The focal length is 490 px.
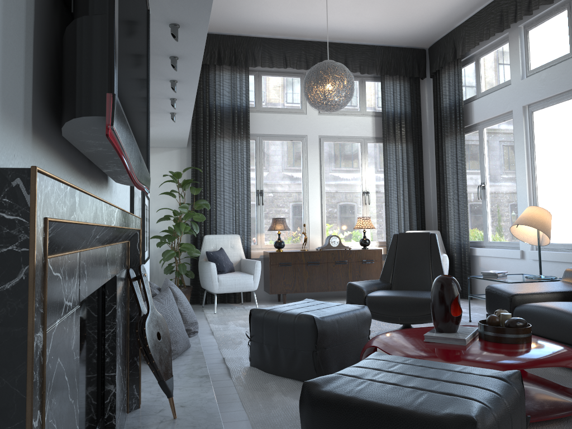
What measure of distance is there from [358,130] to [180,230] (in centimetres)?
278

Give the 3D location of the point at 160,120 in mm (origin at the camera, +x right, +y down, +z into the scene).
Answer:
(-1159, -681, 4573)

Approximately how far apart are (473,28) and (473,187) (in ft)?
6.11

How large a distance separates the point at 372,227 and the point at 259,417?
3994 millimetres

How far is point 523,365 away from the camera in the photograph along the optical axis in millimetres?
2069

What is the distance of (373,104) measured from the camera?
6697mm

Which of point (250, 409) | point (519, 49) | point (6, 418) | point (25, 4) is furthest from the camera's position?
point (519, 49)

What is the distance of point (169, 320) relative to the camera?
2801 millimetres

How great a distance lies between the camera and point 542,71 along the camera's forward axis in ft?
15.8

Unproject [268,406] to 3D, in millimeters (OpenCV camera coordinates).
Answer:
(-83, 1034, 2411)

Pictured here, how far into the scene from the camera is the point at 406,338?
2510 millimetres

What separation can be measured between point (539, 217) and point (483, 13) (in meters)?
2.62

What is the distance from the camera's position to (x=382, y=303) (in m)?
3.65

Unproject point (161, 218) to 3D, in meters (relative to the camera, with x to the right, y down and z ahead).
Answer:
(-1.36, 0.26, 5.42)

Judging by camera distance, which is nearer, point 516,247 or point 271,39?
point 516,247

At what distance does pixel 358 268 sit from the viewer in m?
5.93

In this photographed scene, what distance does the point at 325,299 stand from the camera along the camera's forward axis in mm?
6095

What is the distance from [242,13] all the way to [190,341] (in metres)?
3.82

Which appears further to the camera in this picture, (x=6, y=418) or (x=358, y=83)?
(x=358, y=83)

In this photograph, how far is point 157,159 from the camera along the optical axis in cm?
598

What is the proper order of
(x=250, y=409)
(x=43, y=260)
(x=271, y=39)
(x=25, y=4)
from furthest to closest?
(x=271, y=39) > (x=250, y=409) > (x=25, y=4) > (x=43, y=260)

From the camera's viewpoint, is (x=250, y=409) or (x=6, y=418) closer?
(x=6, y=418)

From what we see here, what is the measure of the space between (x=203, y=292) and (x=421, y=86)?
4034 millimetres
